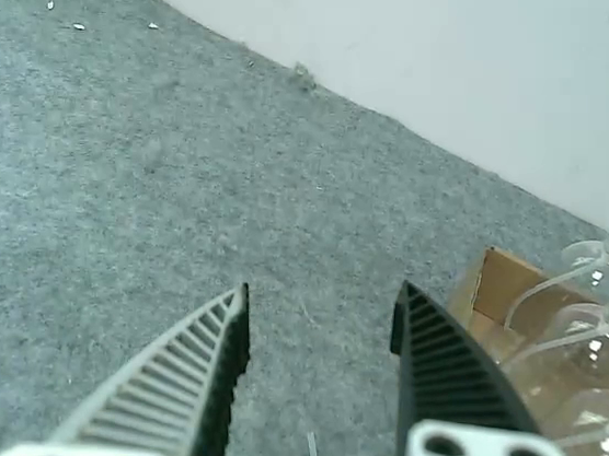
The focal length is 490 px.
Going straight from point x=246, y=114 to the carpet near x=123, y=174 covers 141 mm.
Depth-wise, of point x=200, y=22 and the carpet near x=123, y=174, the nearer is the carpet near x=123, y=174.
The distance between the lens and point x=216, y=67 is 489 mm.
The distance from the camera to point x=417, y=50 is 504 mm.
